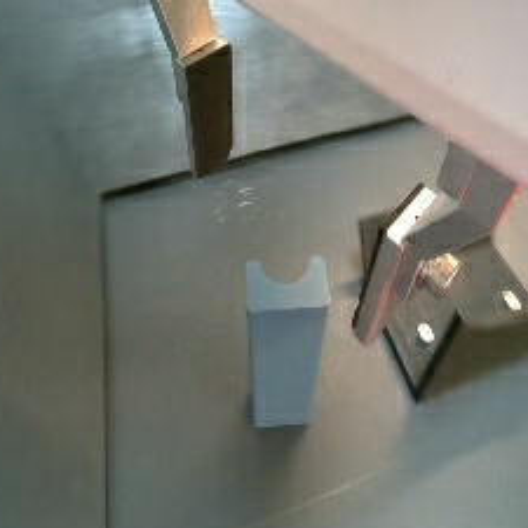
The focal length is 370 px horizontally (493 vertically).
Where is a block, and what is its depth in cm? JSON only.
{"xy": [287, 322], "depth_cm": 17.4}
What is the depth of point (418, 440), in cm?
24.1
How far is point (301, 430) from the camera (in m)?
0.24
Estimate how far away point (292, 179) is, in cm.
36.2
